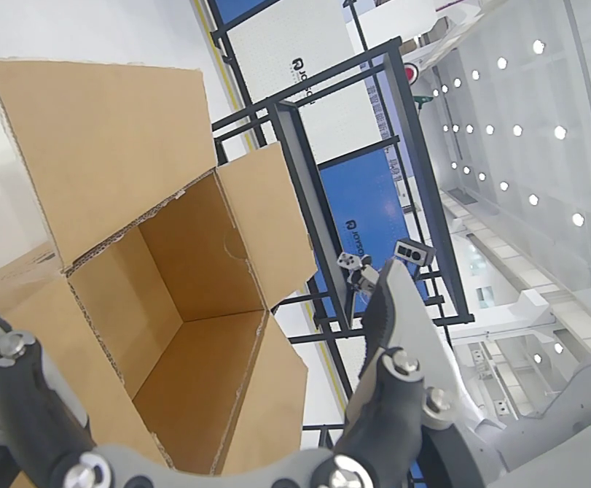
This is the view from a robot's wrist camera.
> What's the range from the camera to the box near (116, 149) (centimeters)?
23.5 cm.
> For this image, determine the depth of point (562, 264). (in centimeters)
533.6 cm.
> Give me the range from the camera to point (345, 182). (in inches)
123.7 in.
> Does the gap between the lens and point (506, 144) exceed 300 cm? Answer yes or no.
Yes.
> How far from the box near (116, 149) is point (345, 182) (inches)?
117.8 in.
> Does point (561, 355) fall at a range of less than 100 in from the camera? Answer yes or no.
No.
